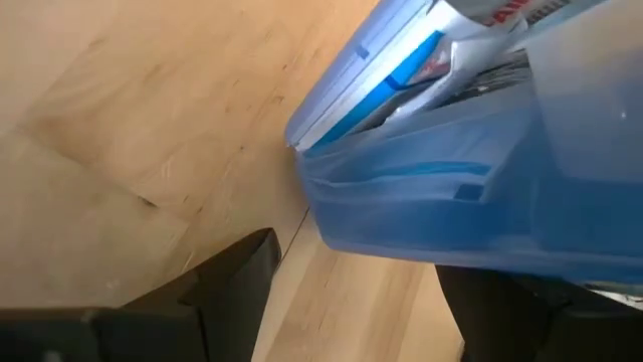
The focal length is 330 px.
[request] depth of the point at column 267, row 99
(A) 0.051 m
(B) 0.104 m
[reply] B
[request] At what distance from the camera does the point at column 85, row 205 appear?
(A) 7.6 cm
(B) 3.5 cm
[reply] A
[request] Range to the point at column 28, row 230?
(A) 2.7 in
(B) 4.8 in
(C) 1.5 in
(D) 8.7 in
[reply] A
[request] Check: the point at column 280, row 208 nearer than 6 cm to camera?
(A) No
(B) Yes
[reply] A
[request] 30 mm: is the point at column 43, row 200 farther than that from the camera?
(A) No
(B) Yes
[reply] B
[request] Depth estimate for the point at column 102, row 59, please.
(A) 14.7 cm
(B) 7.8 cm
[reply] B
